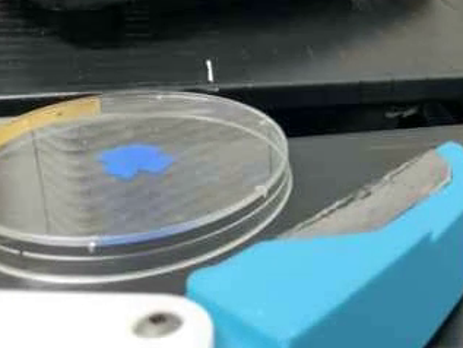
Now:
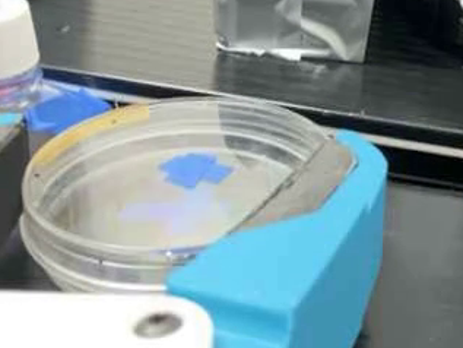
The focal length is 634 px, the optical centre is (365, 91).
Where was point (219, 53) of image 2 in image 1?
out of view
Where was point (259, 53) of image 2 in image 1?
out of view
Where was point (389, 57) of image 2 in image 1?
out of view
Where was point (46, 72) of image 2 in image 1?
out of view
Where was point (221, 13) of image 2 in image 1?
out of view
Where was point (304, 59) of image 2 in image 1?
out of view
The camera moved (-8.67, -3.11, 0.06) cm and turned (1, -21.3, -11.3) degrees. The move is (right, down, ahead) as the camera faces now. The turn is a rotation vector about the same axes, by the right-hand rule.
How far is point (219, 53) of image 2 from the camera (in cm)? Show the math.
Same point in image 1: out of view, so can't triangulate
Depth by eye ≈ 37.0 cm
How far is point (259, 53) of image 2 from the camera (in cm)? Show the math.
Same point in image 1: out of view, so can't triangulate
Depth by eye ≈ 37.1 cm
